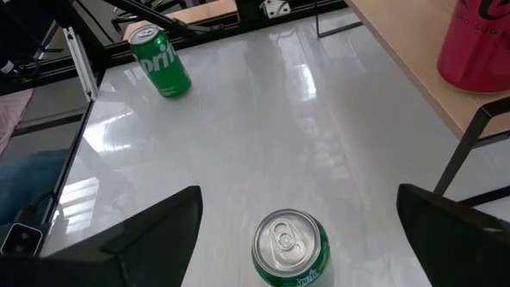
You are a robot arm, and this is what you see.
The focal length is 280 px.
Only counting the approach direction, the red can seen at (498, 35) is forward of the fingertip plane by 115 millimetres.
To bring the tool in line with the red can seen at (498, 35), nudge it right.
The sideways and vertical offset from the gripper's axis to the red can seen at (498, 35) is 146 millimetres right and 66 millimetres up.
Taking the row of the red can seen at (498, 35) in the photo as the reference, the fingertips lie below it.
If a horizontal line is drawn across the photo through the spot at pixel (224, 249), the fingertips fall above it.
